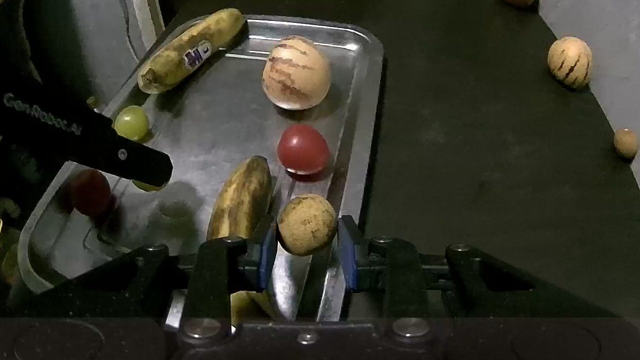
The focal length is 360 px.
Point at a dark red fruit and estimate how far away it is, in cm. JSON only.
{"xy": [89, 192], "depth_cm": 19.1}
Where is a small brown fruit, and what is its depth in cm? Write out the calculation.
Pixel: (308, 225)
Opposite edges: (293, 197), (319, 249)
Apparent span = √((319 - 293)² + (249 - 197)²) = 58 px
Real span ≈ 2.4 cm
Depth = focal length × real span / apparent span = 360 × 2.4 / 58 = 14.9 cm
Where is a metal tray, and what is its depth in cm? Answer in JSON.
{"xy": [364, 97], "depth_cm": 25.9}
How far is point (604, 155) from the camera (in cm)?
23.9
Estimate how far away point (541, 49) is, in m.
0.347
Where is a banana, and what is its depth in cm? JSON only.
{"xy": [194, 48], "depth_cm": 29.1}
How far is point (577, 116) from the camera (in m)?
0.271
